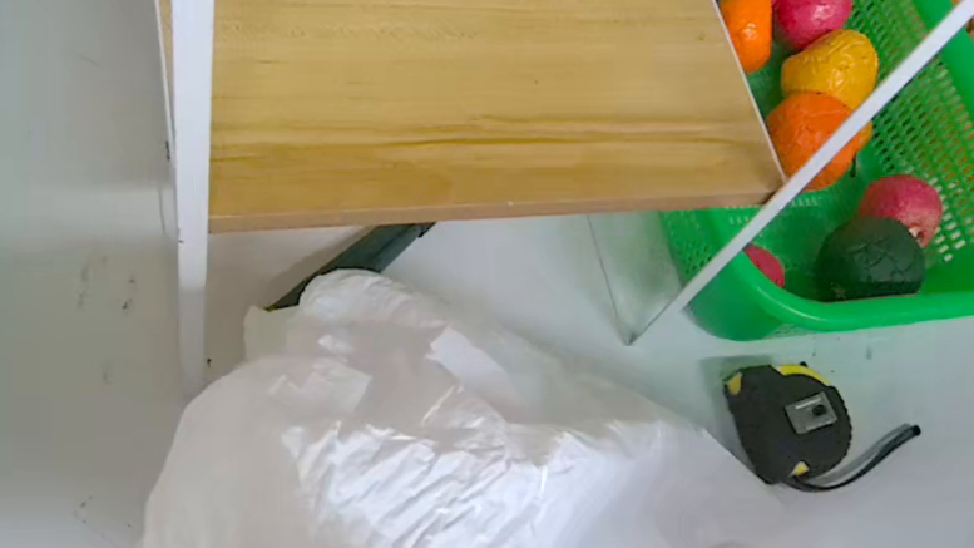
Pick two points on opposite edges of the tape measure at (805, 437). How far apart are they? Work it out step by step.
True span ≈ 7.1 cm
Edge pixels: (780, 484), (833, 386)
Span in pixels = √((833 - 780)² + (484 - 386)²) = 111 px
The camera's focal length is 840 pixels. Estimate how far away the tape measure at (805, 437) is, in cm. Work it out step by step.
Distance = focal length · true span / span in pixels = 840 · 7.1 / 111 = 53.7 cm
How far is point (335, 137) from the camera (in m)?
0.36
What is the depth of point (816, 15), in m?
0.66
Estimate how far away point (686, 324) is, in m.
0.58
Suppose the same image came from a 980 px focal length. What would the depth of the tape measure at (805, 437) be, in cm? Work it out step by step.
Distance = focal length · true span / span in pixels = 980 · 7.1 / 111 = 62.7 cm
